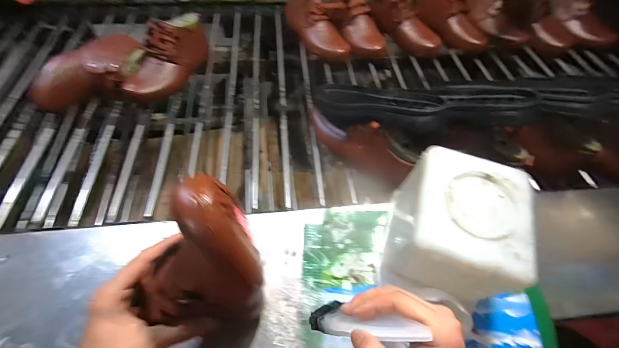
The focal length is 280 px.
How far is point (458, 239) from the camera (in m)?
0.311
